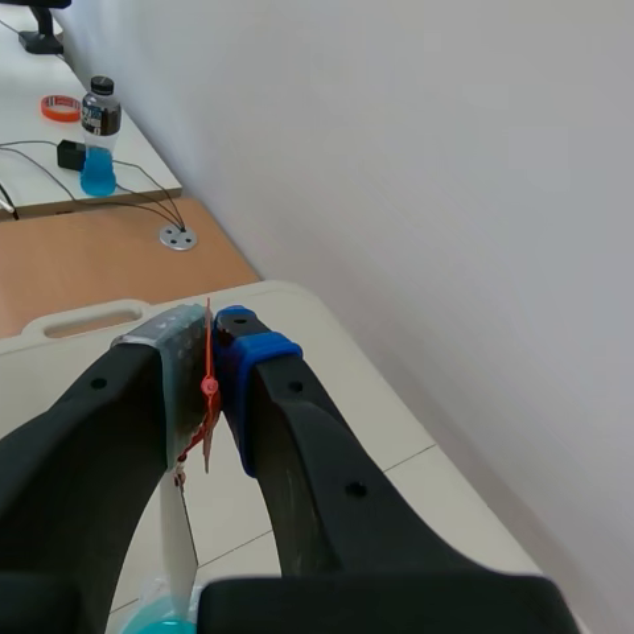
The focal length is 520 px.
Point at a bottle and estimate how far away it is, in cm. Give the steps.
Position in the image: (101, 106)
Opposite edges: (100, 196), (102, 76)
Size in the image = sqrt((102 - 100)^2 + (196 - 76)^2) = 120 px
True size: about 22.7 cm
Distance = focal length * true size / size in the image = 520 * 22.7 / 120 = 98.4 cm
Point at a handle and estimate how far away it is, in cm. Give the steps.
Position in the image: (71, 322)
Opposite edges: (21, 334), (148, 304)
Size in the image = sqrt((148 - 21)^2 + (334 - 304)^2) = 130 px
True size: about 13.5 cm
Distance = focal length * true size / size in the image = 520 * 13.5 / 130 = 54.0 cm
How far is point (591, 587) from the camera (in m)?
0.591
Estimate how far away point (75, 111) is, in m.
1.194
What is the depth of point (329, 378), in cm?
57.6
